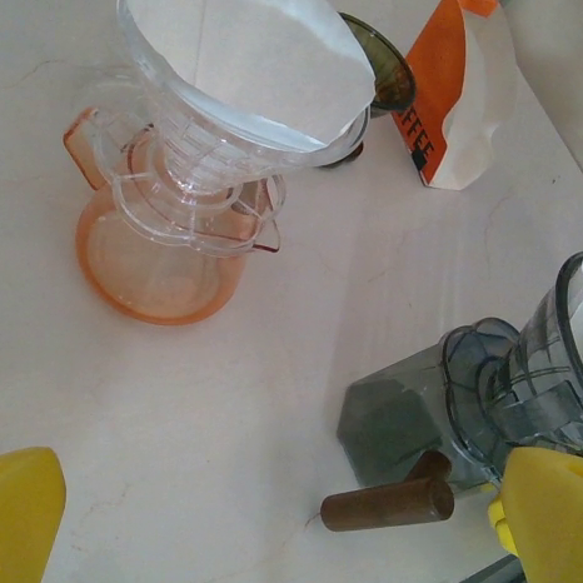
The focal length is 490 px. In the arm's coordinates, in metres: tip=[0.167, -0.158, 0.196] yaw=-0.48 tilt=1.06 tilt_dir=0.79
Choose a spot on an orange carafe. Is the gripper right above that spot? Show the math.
Orange carafe: pixel (158, 259)
Where the gripper would land: (104, 539)
Offset right in the picture ≈ 0.005 m
Offset up in the picture ≈ 0.158 m
Picture right, in the arm's axes = (cos(yaw), sin(yaw)) = (cos(-0.48), sin(-0.48)) = (0.887, -0.462)
Picture up, in the arm's axes = (-sin(yaw), cos(yaw)) = (0.462, 0.887)
Move = offset right * picture right + offset up * picture up = 0.005 * (0.887, -0.462) + 0.158 * (0.462, 0.887) = (0.077, 0.138) m
New position = tip + move = (0.167, -0.158) + (0.077, 0.138) = (0.244, -0.020) m
Length of the move = sqrt(0.077^2 + 0.138^2) = 0.158 m
Lined up (within 0.02 m)? 0.158 >= 0.02, so no
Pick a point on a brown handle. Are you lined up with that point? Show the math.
Brown handle: pixel (388, 503)
Where the gripper would land: (104, 539)
Offset right in the picture ≈ 0.121 m
Offset up in the picture ≈ 0.015 m
Picture right, in the arm's axes = (cos(yaw), sin(yaw)) = (cos(-0.48), sin(-0.48)) = (0.887, -0.462)
Picture up, in the arm's axes = (-sin(yaw), cos(yaw)) = (0.462, 0.887)
Move = offset right * picture right + offset up * picture up = 0.121 * (0.887, -0.462) + 0.015 * (0.462, 0.887) = (0.114, -0.043) m
New position = tip + move = (0.167, -0.158) + (0.114, -0.043) = (0.281, -0.201) m
Length of the move = sqrt(0.114^2 + (-0.043)^2) = 0.122 m
Lined up (within 0.02 m)? 0.122 >= 0.02, so no
